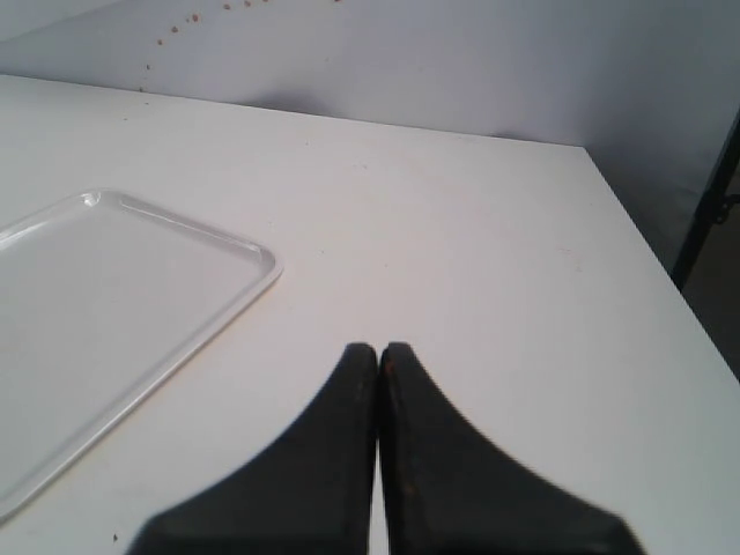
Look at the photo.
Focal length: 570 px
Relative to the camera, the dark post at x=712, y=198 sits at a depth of 29.8 inches.
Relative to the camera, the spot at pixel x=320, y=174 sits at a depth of 23.2 inches.
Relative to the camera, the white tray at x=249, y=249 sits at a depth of 17.7 inches.
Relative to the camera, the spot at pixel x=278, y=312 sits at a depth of 15.7 inches.
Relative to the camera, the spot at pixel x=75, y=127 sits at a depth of 23.8 inches.
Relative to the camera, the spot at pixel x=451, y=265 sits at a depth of 18.8 inches.
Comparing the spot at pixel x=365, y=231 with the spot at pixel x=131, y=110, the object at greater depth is the spot at pixel x=131, y=110.
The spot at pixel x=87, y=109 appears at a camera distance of 25.6 inches.
